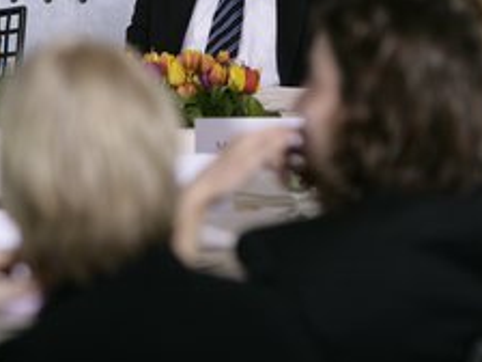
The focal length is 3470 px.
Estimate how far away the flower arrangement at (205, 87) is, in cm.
717.3
